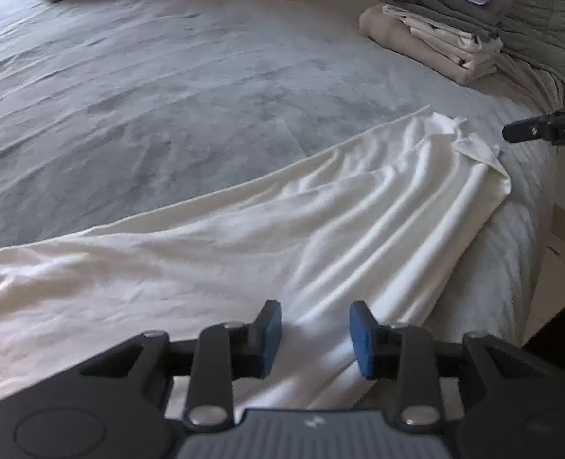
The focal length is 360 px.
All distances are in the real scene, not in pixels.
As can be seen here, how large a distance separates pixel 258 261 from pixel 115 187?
11.0 cm

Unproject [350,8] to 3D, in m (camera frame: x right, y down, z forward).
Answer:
(0.127, -0.439, 0.619)

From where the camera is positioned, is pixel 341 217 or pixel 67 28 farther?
pixel 67 28

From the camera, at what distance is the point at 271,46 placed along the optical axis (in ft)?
1.39

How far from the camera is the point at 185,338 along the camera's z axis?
15.4cm

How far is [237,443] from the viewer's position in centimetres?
5.5

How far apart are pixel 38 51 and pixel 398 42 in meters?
0.52

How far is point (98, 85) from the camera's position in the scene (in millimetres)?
309

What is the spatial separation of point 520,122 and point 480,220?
0.377 ft

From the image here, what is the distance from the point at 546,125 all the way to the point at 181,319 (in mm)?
288

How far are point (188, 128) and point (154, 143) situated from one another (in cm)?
3.1

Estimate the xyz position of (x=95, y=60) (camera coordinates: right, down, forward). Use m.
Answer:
(-0.223, -0.195, 0.351)

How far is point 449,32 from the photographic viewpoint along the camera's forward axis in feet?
1.39

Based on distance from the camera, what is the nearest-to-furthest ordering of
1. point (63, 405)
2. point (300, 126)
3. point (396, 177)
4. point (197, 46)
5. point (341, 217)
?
point (63, 405)
point (341, 217)
point (396, 177)
point (300, 126)
point (197, 46)

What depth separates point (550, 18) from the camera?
0.53 m

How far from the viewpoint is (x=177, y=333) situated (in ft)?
0.51

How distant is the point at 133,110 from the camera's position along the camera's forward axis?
0.916 ft

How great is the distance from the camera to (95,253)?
0.575 ft

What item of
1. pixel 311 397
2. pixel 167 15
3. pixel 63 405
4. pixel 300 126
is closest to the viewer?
pixel 63 405

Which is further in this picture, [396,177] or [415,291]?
[396,177]

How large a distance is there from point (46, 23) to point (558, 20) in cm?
101.0

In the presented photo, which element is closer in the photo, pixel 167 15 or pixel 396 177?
pixel 396 177

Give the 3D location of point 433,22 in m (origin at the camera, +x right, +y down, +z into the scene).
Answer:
(0.211, -0.300, 0.428)
